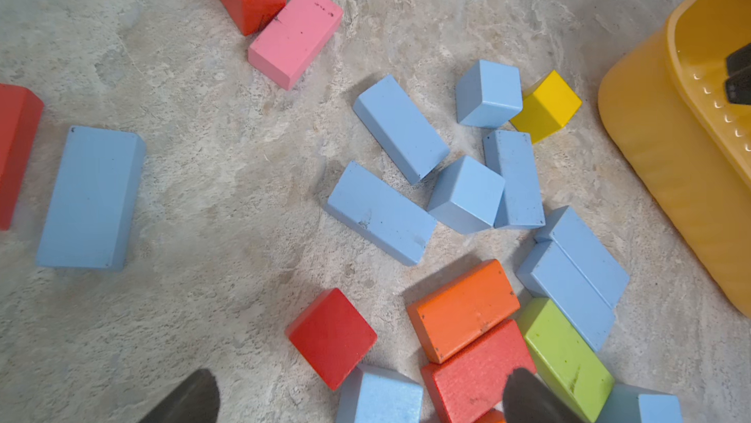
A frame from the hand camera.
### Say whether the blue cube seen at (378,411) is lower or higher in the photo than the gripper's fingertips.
lower

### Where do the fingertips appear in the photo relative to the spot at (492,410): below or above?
above

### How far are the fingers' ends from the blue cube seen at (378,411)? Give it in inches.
3 inches

